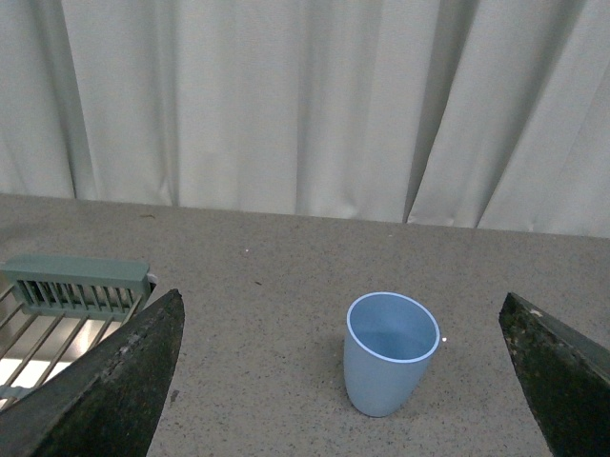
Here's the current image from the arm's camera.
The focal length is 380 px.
Operator check: the blue cup left or right of TCP? Answer: Right.
Along the line the hand is pointing, how far ahead of the fingertips does the blue cup lie? Answer: 19.2 cm.
Do the fingers need to come up or go down in the wrist cam's view to aim at the blue cup? Answer: Down.
